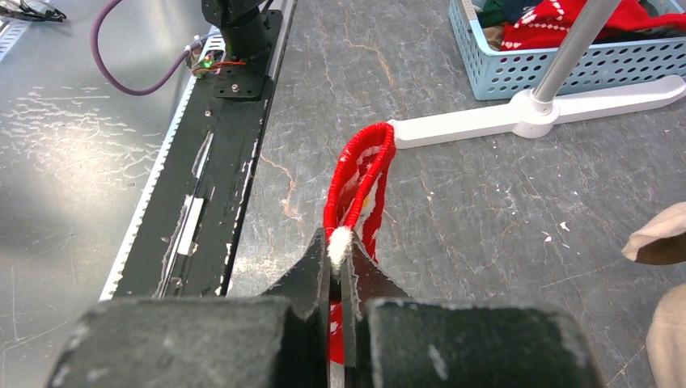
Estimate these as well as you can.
Input: Figure out whether the surface at (239, 195) or the surface at (457, 293) is nearer the camera.
Output: the surface at (457, 293)
Input: The surface at (239, 195) and the surface at (440, 101): distance? No need to be exact.
Output: about 29cm
Input: Compute the depth of the surface at (565, 239) in camera coordinates. No need to be exact.
Output: about 36cm
Input: Between the surface at (440, 101) and the surface at (263, 246), which is further from where the shot was taken?
Output: the surface at (440, 101)
Input: Give me the depth of the surface at (143, 212). No need to be exact.
Output: about 41cm
Input: what's the real distance the surface at (143, 212) to the surface at (457, 293)
No need to be exact.
Output: about 36cm
